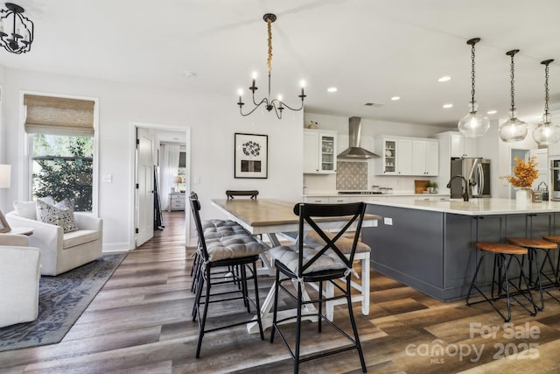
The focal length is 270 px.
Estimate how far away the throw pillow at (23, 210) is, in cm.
323.2
